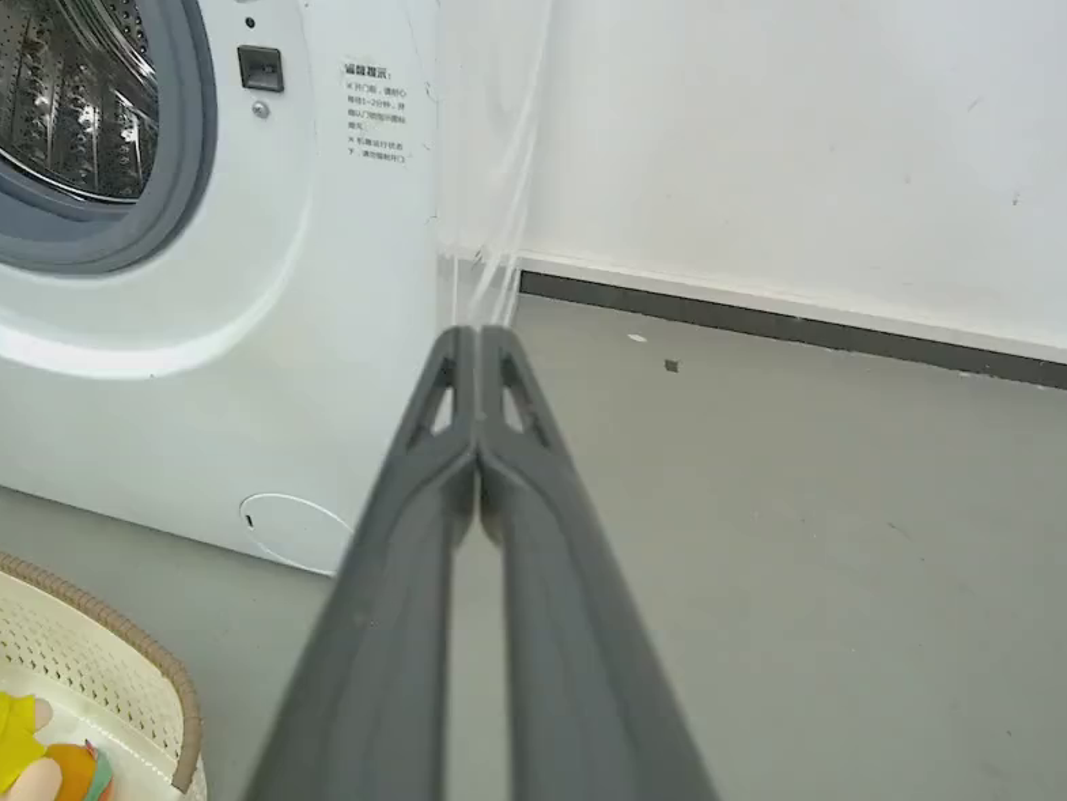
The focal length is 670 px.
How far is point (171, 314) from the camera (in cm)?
47.2
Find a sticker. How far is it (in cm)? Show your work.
Location: (379, 142)
Endpoints: (373, 61), (379, 160)
Span in the image = √((379 − 373)² + (160 − 61)²) = 99 px
True span ≈ 4.7 cm
Distance = focal length × true span / span in the image = 670 × 4.7 / 99 = 31.8 cm
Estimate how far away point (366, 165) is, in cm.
33.8
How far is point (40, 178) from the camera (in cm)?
54.7
